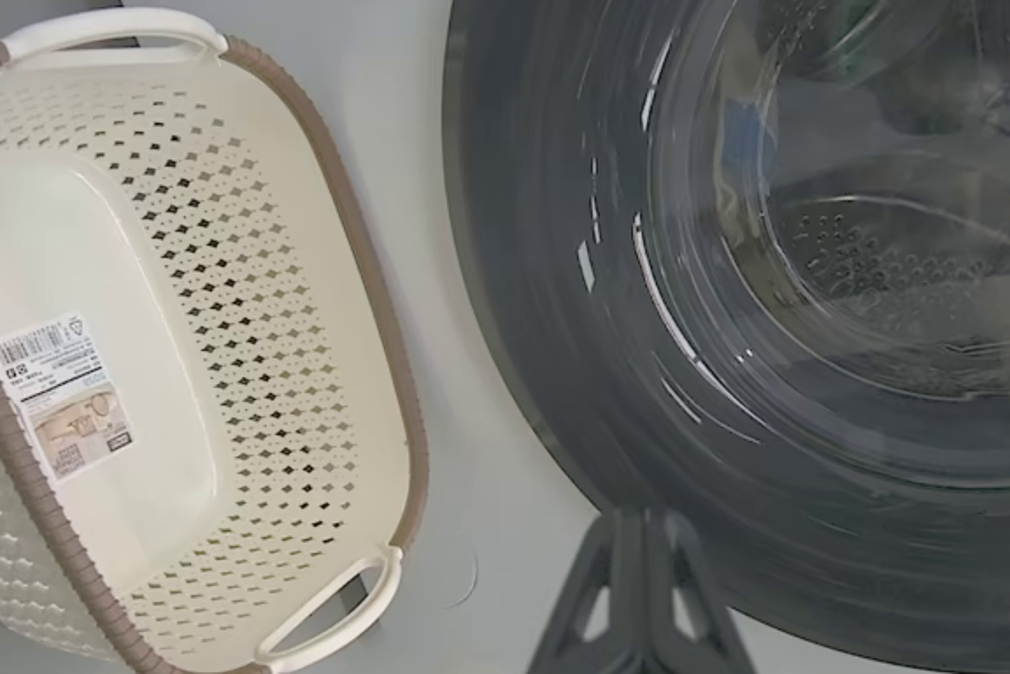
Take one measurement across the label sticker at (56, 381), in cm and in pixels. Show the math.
True size ≈ 8.1 cm
Opposite edges: (32, 329), (94, 462)
Size in pixels = sqrt((94 - 32)^2 + (462 - 329)^2) = 147 px
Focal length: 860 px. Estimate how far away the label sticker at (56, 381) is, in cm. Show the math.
Distance = focal length * true size / size in pixels = 860 * 8.1 / 147 = 47.4 cm
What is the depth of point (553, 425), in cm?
44.7
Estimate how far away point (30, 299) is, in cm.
46.0
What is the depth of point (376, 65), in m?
0.423
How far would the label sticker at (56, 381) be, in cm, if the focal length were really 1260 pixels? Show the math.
Distance = focal length * true size / size in pixels = 1260 * 8.1 / 147 = 69.4 cm
